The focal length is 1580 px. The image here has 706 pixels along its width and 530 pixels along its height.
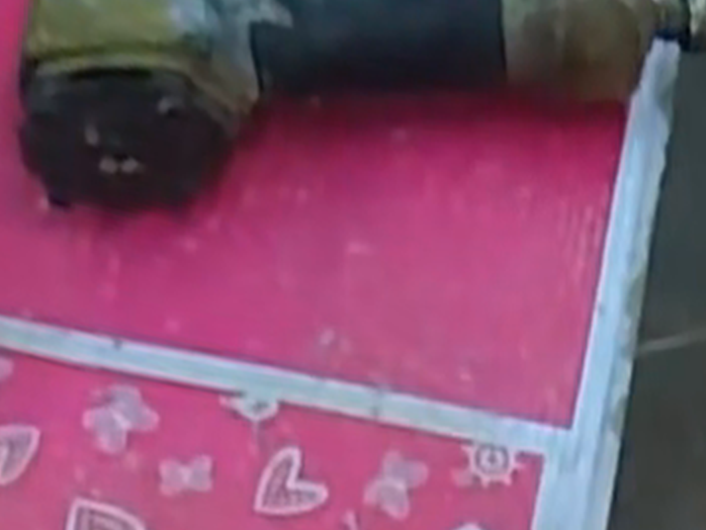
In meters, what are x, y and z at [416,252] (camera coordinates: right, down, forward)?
(0.020, -0.004, 0.497)

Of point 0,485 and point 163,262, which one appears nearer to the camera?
point 0,485

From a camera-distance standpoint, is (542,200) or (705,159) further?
(705,159)

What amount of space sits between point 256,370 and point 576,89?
0.137 metres

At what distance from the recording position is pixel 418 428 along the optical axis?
0.457m

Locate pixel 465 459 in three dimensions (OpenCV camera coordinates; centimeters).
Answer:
(3.2, 5.6, 45.1)

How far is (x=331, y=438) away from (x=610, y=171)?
0.437 feet

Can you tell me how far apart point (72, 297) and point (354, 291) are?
0.085m

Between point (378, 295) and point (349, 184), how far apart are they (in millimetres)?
41

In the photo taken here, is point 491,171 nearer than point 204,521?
No

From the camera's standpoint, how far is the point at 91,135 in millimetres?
463

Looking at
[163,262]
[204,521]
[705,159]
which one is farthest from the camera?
[705,159]

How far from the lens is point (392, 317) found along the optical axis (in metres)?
0.478

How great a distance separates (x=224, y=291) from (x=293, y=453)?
61mm

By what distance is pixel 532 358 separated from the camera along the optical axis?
0.468 metres

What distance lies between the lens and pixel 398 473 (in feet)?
1.467

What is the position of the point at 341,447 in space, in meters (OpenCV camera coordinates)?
(-0.003, 0.052, 0.452)

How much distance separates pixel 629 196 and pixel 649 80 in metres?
0.045

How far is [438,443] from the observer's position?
452mm

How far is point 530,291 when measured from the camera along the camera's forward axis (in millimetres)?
489

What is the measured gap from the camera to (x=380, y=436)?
1.490 ft

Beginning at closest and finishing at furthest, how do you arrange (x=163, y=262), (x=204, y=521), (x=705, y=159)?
(x=204, y=521)
(x=163, y=262)
(x=705, y=159)

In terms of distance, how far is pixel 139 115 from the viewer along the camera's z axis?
456 mm
